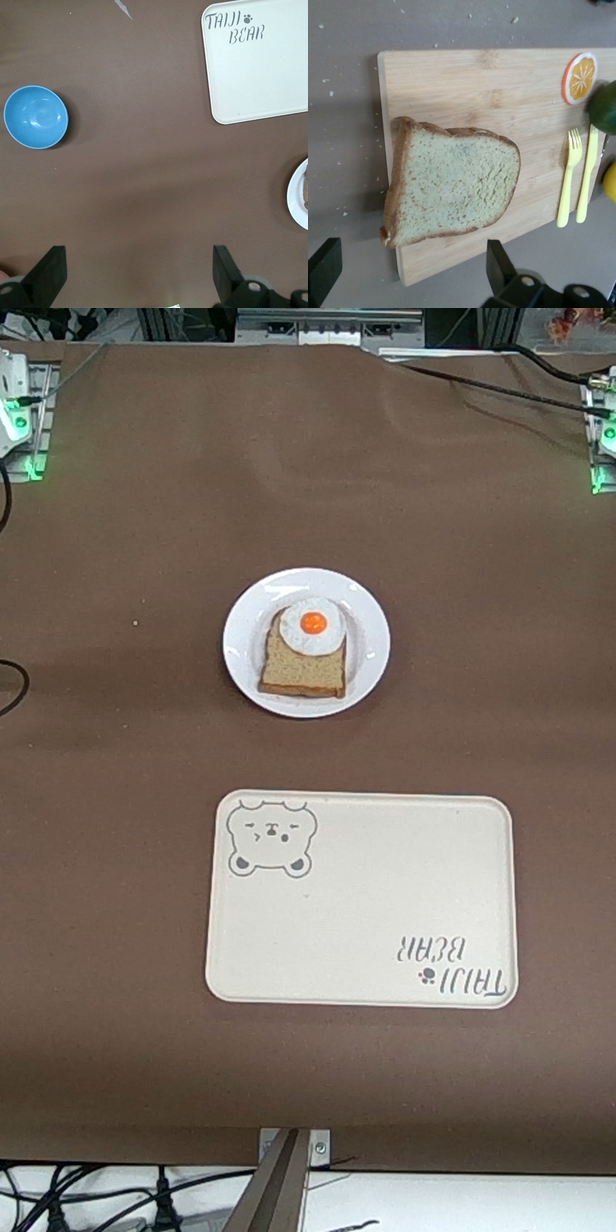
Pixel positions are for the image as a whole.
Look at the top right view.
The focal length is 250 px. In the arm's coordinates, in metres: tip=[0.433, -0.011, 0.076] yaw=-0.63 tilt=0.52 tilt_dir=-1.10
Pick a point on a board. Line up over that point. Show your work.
Board: pixel (495, 84)
Where the gripper would land: (389, 206)
Error right in the image ≈ 0.115 m
Error up in the image ≈ 0.095 m
Image right, in the arm's axes = (cos(yaw), sin(yaw)) = (cos(-0.63), sin(-0.63)) = (0.808, -0.589)
Image up, in the arm's axes = (-sin(yaw), cos(yaw)) = (0.589, 0.808)
Move = error right × image right + error up × image up = 0.115 × (0.808, -0.589) + 0.095 × (0.589, 0.808) = (0.149, 0.009) m
Target = tip + move = (0.433, -0.011) + (0.149, 0.009) = (0.582, -0.002) m
Length of the move = √(0.149² + 0.009²) = 0.149 m
Lined up to begin with (within 0.02 m)? 0.149 ≥ 0.02, so no
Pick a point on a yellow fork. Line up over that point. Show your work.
Yellow fork: pixel (567, 178)
Where the gripper would land: (389, 206)
Error right in the image ≈ 0.255 m
Error up in the image ≈ -0.034 m (measured parallel to the ground, though from here the point appears above the landing spot)
Image right, in the arm's axes = (cos(yaw), sin(yaw)) = (cos(-0.63), sin(-0.63)) = (0.808, -0.589)
Image up, in the arm's axes = (-sin(yaw), cos(yaw)) = (0.589, 0.808)
Move = error right × image right + error up × image up = 0.255 × (0.808, -0.589) + (-0.034) × (0.589, 0.808) = (0.186, -0.178) m
Target = tip + move = (0.433, -0.011) + (0.186, -0.178) = (0.619, -0.189) m
Length of the move = √(0.186² + (-0.178)²) = 0.257 m
Lined up to begin with (within 0.02 m)? 0.257 ≥ 0.02, so no
